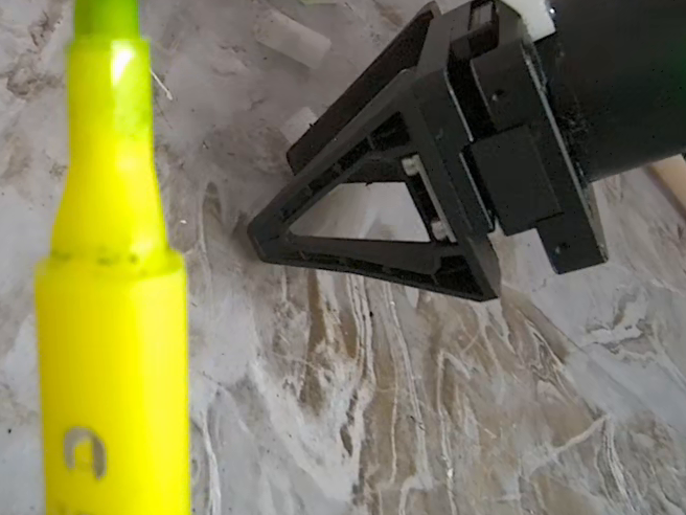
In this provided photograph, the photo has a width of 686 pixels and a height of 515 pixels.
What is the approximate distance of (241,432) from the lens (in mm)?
229

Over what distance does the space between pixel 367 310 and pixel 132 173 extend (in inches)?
9.61

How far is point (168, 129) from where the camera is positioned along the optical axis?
275 mm

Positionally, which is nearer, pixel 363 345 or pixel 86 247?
pixel 86 247

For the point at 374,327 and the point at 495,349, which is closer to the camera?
the point at 374,327

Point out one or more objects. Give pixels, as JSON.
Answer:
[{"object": "yellow pen", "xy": [113, 334]}]

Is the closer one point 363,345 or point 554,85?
point 554,85

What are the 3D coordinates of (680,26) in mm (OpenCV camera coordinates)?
(83, -57, 217)

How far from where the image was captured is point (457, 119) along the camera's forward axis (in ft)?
0.685

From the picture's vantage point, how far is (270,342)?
25.7cm

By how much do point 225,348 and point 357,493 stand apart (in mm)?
63

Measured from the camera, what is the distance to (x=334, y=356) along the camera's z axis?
0.276 metres

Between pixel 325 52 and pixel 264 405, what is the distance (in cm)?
20.6

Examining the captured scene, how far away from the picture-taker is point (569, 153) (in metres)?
0.226

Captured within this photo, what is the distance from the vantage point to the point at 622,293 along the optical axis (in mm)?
464

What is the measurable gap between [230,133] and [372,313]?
0.297 ft

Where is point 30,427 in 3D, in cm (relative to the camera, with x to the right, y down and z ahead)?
(-8.4, 4.4, 17.9)

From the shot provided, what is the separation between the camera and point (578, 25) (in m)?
0.227
